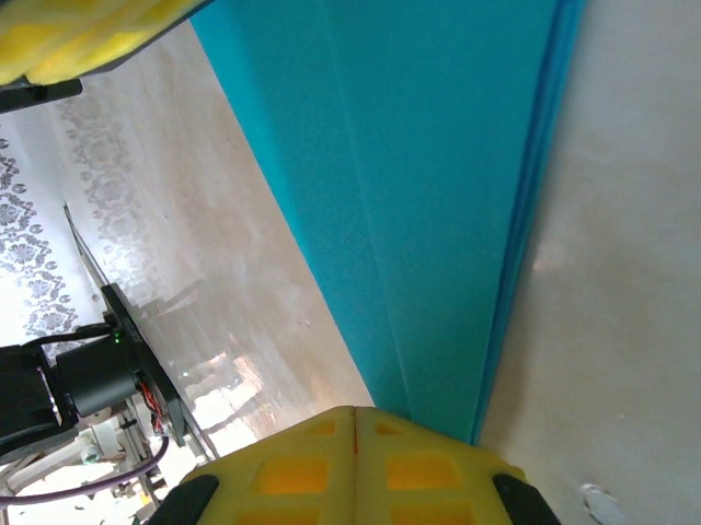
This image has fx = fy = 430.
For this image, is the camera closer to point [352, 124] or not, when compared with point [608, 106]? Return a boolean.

False

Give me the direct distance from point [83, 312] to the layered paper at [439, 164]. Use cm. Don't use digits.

Seventy-six centimetres.

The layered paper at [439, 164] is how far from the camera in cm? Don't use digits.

Six centimetres.

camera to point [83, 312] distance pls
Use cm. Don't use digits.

Sixty-eight centimetres.

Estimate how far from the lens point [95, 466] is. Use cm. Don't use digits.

One hundred twenty-six centimetres.

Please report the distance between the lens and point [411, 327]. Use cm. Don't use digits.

Eight centimetres.

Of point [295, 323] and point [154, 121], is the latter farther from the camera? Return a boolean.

True

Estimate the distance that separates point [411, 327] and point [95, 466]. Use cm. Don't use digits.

One hundred fifty-three centimetres.

